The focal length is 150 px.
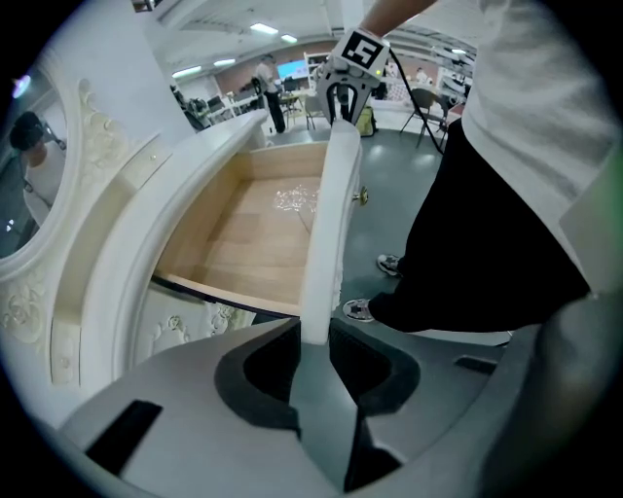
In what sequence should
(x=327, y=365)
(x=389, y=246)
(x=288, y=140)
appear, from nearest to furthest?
1. (x=327, y=365)
2. (x=389, y=246)
3. (x=288, y=140)

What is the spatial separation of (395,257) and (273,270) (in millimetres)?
820

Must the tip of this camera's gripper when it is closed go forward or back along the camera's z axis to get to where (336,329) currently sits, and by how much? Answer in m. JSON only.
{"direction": "back", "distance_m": 0.021}

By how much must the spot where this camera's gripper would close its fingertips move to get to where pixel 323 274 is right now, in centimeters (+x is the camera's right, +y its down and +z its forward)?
(-0.1, -3.1, 0.4)

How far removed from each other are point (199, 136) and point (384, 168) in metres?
1.46

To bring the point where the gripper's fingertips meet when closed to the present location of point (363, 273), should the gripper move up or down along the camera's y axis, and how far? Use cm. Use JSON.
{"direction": "down", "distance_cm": 11.8}

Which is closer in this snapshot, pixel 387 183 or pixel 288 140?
pixel 387 183

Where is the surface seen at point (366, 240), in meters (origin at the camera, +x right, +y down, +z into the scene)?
(0.354, -0.036, 0.964)

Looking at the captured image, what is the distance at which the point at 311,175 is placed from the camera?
12.66 inches

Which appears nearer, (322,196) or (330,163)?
(322,196)

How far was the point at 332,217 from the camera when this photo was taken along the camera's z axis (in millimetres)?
128

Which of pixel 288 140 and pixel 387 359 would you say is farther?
pixel 288 140

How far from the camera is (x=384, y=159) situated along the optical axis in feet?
4.34

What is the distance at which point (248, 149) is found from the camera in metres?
0.34

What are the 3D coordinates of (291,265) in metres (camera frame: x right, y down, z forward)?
(-0.036, 0.030, 0.229)

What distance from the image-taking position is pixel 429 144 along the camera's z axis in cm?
139.3

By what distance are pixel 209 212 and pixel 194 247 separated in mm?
85

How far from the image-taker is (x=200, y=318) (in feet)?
0.70

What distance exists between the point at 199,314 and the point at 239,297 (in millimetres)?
172

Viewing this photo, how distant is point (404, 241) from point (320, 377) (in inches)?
38.60

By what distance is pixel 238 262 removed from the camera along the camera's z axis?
0.24 metres

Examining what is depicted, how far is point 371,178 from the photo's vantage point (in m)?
1.22

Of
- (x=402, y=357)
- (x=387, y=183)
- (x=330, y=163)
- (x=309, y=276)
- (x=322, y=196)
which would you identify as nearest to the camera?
(x=402, y=357)

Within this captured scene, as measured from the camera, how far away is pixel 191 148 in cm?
26.4

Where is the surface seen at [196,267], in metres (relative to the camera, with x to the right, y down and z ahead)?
(-0.238, 0.044, 0.248)

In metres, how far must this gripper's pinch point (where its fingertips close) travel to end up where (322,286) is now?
0.02

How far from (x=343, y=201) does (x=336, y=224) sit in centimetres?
2.4
